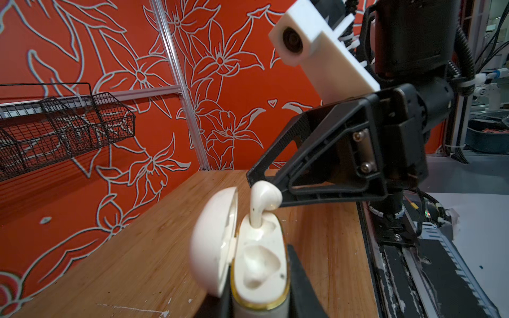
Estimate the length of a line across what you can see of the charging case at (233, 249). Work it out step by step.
Actual span ~ 3.7 cm
Edge pixels: (189, 254), (285, 245)
Apparent span = sqrt((285 - 189)**2 + (254 - 245)**2) = 96 px
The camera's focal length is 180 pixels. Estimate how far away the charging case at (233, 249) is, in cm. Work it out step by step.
Depth = focal length * actual span / apparent span = 180 * 3.7 / 96 = 6.9 cm
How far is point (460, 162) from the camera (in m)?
0.535
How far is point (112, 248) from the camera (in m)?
0.510
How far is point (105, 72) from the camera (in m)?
0.583
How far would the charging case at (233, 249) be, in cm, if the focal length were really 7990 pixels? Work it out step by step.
Depth = focal length * actual span / apparent span = 7990 * 3.7 / 96 = 307.9 cm
